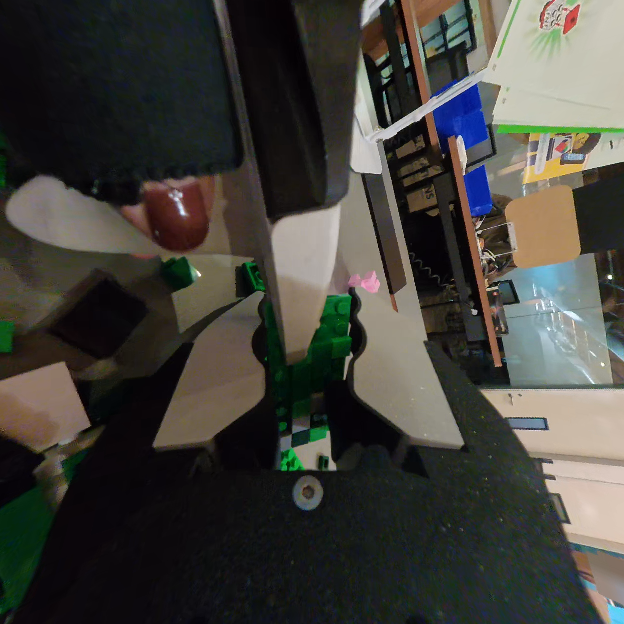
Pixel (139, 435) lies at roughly 6.3 centimeters from the camera.
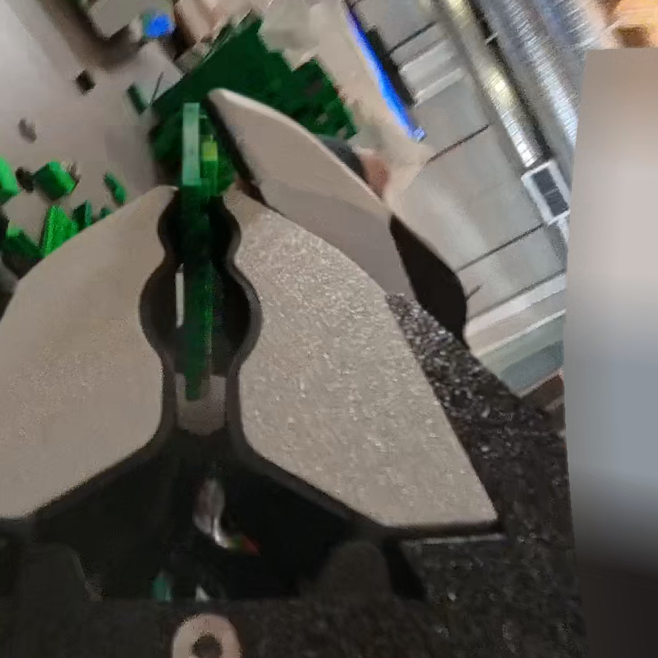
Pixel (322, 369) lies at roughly 8.5 centimeters from the camera.
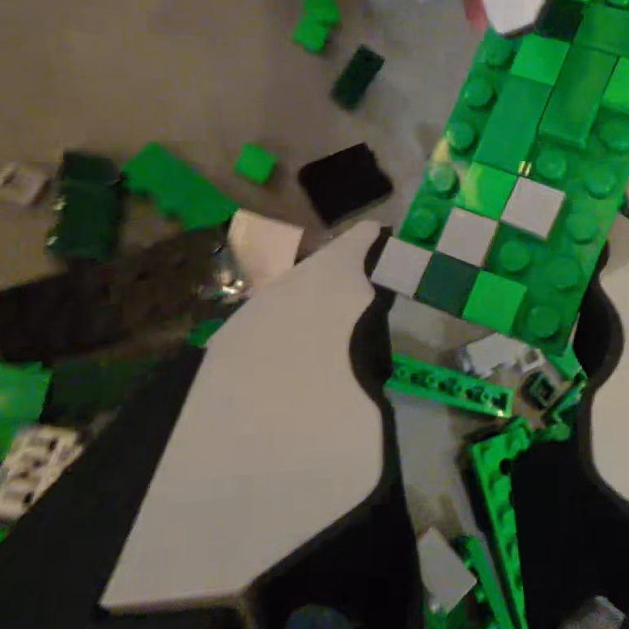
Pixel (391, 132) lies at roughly 18.7 centimeters from the camera.
